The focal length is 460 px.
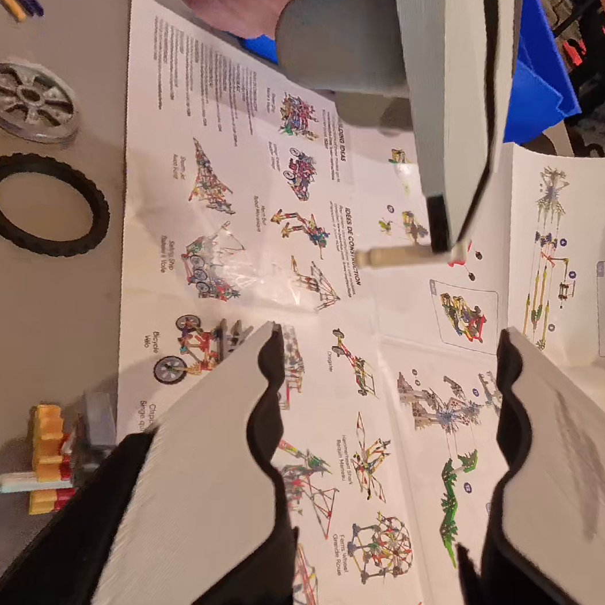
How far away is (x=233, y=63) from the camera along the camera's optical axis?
341 mm

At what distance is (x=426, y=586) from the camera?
217mm

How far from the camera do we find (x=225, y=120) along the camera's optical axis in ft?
1.028

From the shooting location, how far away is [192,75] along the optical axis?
31.9 cm

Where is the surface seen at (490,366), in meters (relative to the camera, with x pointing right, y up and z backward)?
(0.153, -0.051, -0.348)

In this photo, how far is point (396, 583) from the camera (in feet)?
0.694

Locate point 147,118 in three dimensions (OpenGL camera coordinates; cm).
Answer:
(-7.5, 9.2, -28.4)

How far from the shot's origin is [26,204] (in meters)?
0.232

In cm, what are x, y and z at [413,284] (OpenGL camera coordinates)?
(8.6, 1.2, -34.3)

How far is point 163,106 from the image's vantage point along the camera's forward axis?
293mm

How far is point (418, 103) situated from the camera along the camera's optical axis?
0.119 meters

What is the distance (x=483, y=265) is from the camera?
0.379m
